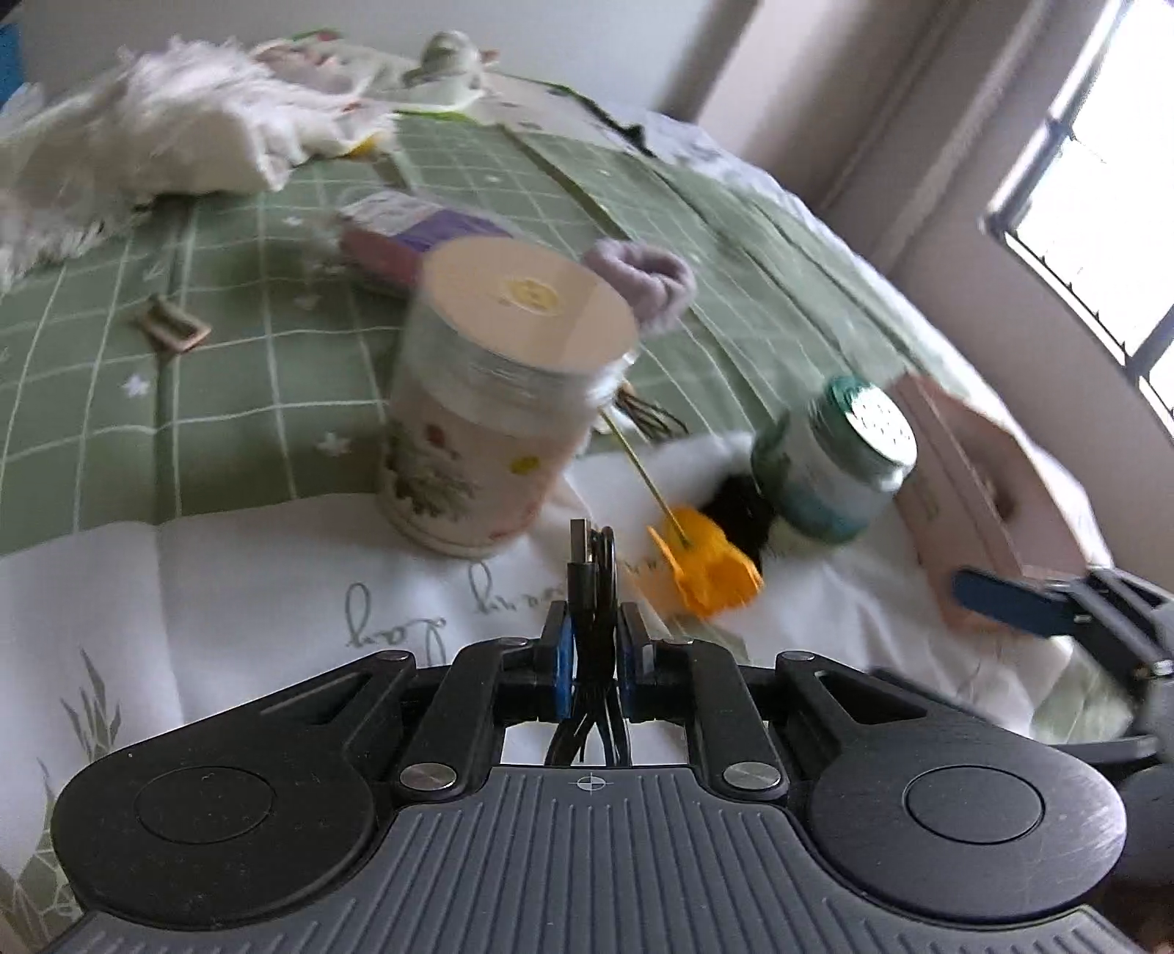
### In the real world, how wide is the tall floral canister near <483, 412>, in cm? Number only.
6.7

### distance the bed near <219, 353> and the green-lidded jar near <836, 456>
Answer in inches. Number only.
12.1

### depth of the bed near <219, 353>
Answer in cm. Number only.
21.2

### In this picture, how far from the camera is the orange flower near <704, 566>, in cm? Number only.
22.7

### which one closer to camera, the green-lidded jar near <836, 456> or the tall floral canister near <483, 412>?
tall floral canister

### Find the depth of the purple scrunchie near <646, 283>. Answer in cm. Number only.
31.6

